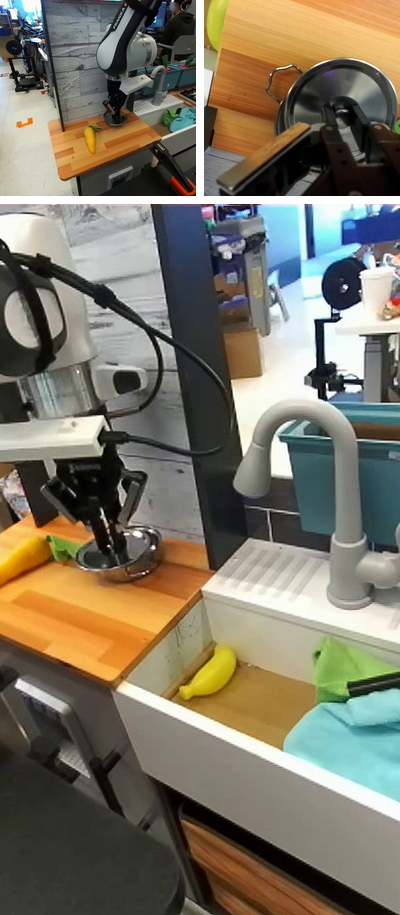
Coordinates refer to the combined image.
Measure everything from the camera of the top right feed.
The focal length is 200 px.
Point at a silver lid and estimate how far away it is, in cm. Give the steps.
Pixel: (339, 85)
Opposite edges: (288, 93), (395, 92)
Apparent size = √((395 - 288)² + (93 - 92)²) = 107 px
Physical size ≈ 9.2 cm
Depth = focal length · physical size / apparent size = 200 · 9.2 / 107 = 17.2 cm
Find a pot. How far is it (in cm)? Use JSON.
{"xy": [280, 121], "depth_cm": 18.3}
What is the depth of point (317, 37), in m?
0.188
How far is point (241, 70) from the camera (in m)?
0.196
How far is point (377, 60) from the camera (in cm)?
19.4
